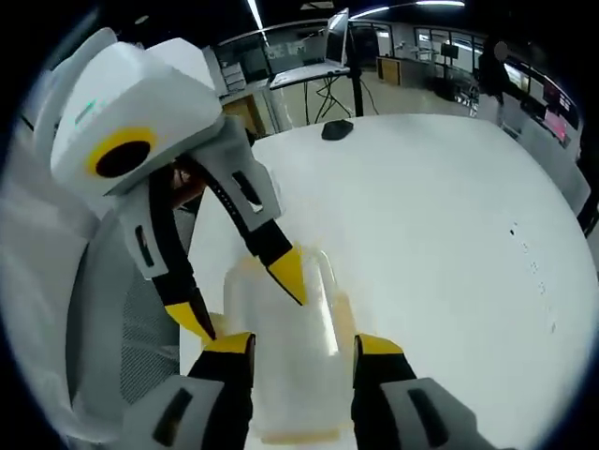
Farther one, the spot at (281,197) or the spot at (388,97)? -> the spot at (388,97)
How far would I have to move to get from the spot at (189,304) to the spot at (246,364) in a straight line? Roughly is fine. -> 68 millimeters
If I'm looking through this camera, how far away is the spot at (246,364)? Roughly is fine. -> 70 millimeters
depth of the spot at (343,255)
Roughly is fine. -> 259 millimeters
